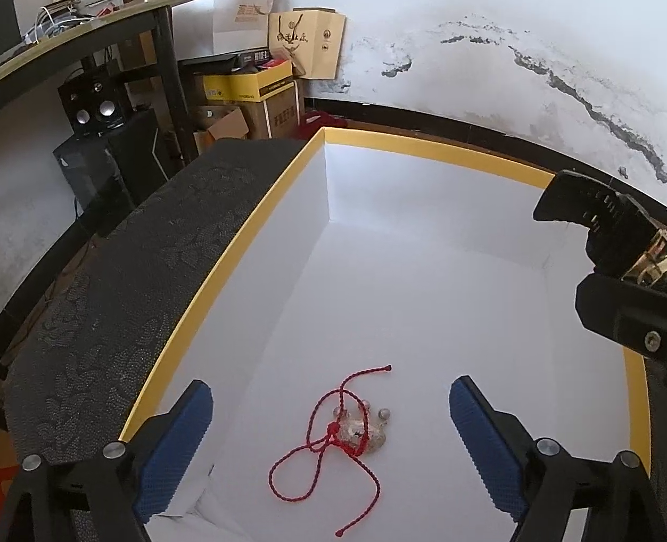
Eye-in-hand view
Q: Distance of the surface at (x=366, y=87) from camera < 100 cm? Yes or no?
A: No.
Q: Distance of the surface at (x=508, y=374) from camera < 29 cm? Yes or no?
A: Yes.
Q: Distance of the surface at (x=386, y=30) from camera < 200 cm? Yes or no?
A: Yes.
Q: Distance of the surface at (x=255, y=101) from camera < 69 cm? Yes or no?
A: No.
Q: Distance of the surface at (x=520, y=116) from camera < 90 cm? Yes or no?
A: No.
